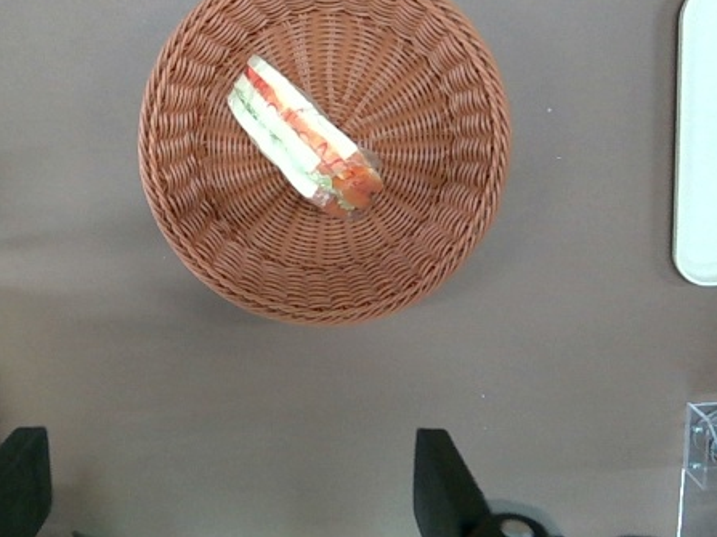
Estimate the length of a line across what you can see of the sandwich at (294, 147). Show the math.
True size ≈ 4.9 cm
Endpoints: (277, 166), (324, 116)
Apparent size = √((324 - 277)² + (166 - 116)²) = 69 px
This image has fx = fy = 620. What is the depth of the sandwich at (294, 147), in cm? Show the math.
Distance from the camera = focal length × true size / apparent size = 620 × 4.9 / 69 = 44.0 cm
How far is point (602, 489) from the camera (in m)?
0.628
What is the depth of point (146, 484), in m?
0.648
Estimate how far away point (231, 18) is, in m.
0.484
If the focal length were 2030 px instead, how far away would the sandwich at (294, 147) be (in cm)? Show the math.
Distance from the camera = focal length × true size / apparent size = 2030 × 4.9 / 69 = 144.2 cm
